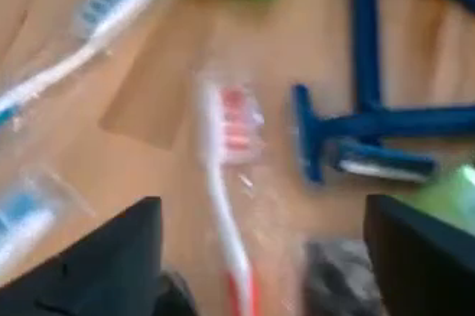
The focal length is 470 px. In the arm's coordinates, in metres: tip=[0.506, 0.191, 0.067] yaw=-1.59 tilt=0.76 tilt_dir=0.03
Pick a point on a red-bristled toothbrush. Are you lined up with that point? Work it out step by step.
Red-bristled toothbrush: pixel (225, 208)
Going straight down, the gripper lands at: (264, 251)
Offset right in the picture ~ -0.013 m
Offset up in the picture ~ 0.015 m
Picture right, in the arm's axes = (cos(yaw), sin(yaw)) = (cos(-1.59), sin(-1.59)) = (-0.019, -1.000)
Picture up, in the arm's axes = (-sin(yaw), cos(yaw)) = (1.000, -0.019)
Move = offset right * picture right + offset up * picture up = -0.013 * (-0.019, -1.000) + 0.015 * (1.000, -0.019) = (0.015, 0.013) m
Target = tip + move = (0.506, 0.191) + (0.015, 0.013) = (0.521, 0.204) m
Length of the move = sqrt(0.015**2 + 0.013**2) = 0.01985 m
Lined up (within 0.02 m)? 0.01985 < 0.02, so yes
